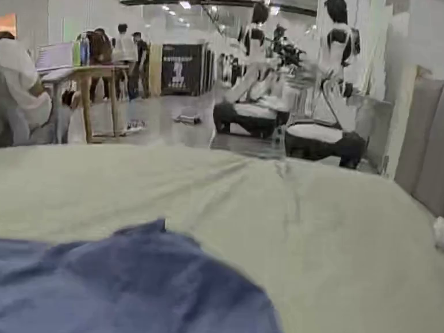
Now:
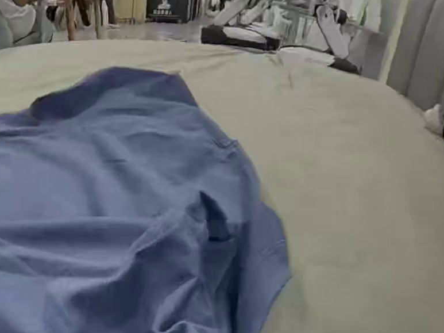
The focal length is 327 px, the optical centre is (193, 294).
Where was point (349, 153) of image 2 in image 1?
[352, 328]
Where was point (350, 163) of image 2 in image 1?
out of view
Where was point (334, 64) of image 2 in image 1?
[341, 147]
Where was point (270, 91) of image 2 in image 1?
[279, 234]
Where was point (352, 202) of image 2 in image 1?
out of view
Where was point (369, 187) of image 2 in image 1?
out of view
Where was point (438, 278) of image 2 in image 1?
out of view
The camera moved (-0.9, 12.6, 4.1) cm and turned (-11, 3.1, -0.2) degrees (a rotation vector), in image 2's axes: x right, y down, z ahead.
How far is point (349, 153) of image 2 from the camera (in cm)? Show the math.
Same point in image 1: (352, 328)
Lens distortion: too large to triangulate
Depth by eye ~ 30.8 cm
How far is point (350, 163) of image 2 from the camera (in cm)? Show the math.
Same point in image 1: out of view, so can't triangulate
Depth by eye ~ 29.1 cm
